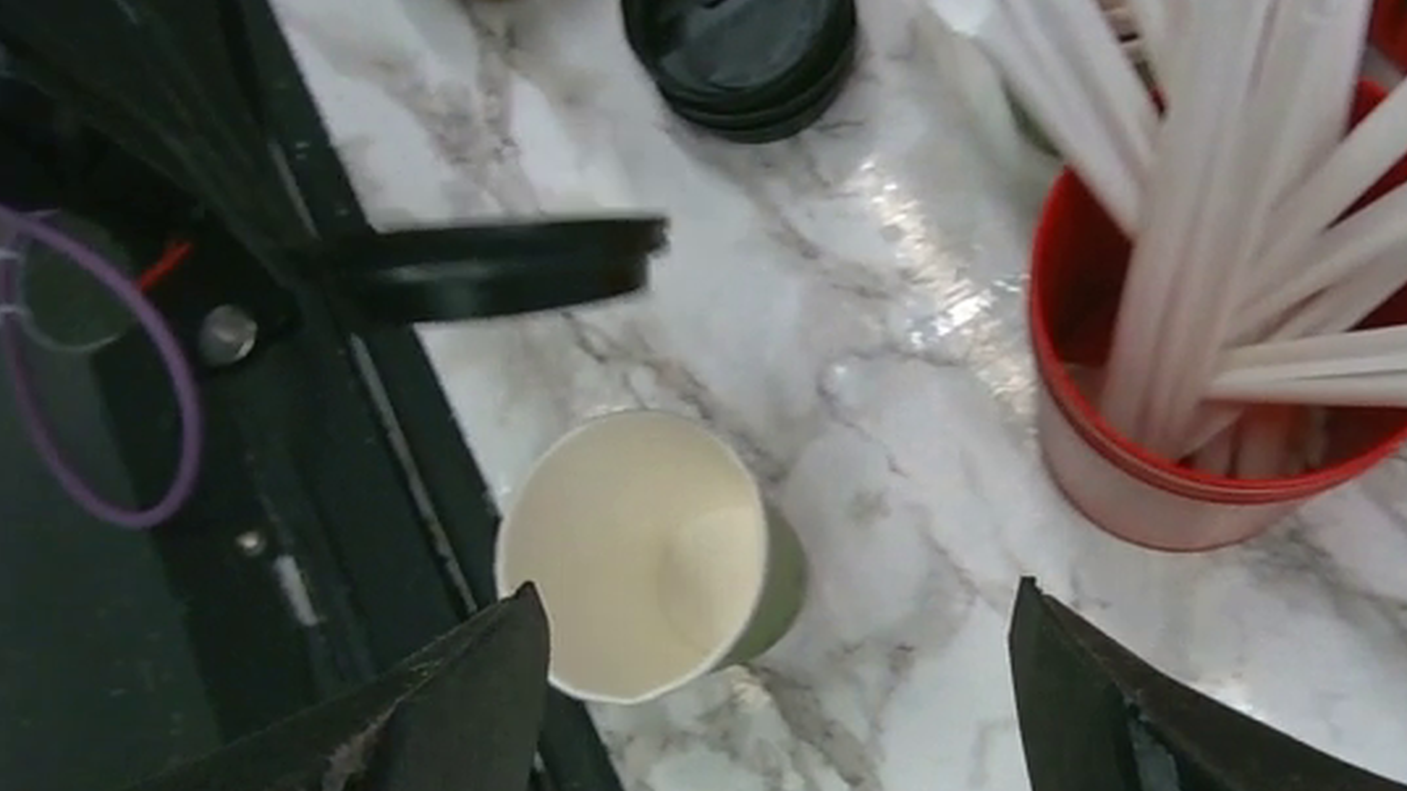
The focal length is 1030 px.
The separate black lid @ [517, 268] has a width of 19 millimetres.
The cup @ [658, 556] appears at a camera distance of 418 millimetres.
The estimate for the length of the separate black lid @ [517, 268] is 73 millimetres.
